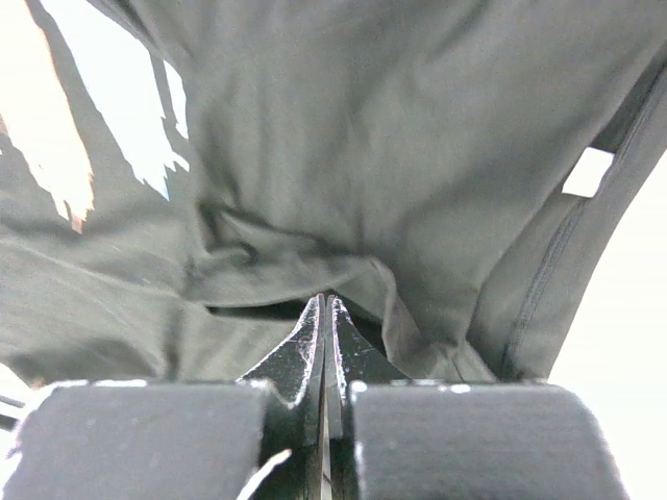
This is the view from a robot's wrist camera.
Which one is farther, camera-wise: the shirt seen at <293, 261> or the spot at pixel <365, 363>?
The shirt seen at <293, 261>.
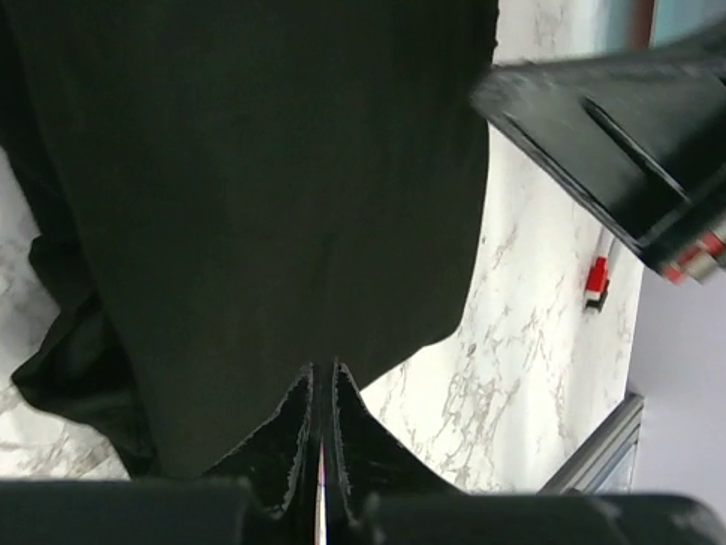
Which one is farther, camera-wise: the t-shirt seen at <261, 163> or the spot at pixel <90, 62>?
The t-shirt seen at <261, 163>.
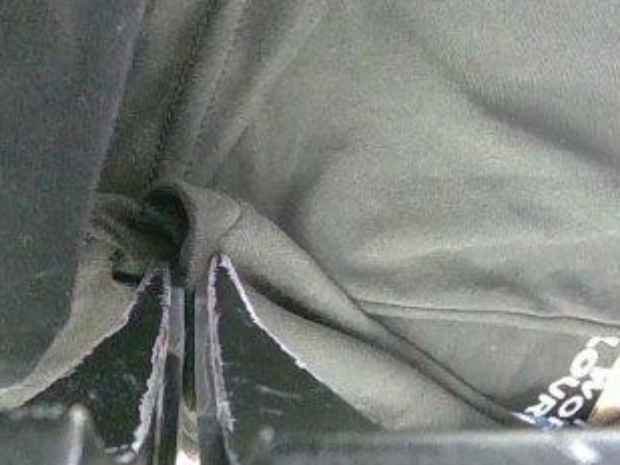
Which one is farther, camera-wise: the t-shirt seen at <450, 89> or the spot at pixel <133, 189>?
The t-shirt seen at <450, 89>.
